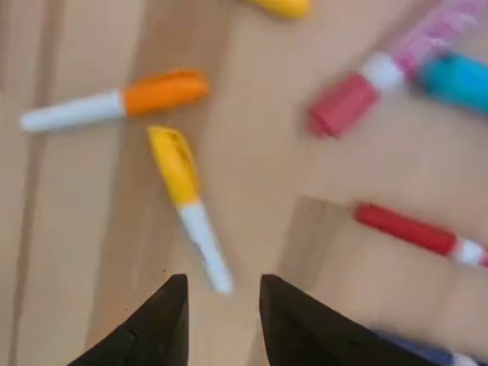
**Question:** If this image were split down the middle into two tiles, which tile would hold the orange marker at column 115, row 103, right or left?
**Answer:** Left

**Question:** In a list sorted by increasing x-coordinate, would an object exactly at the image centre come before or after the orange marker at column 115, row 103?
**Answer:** After

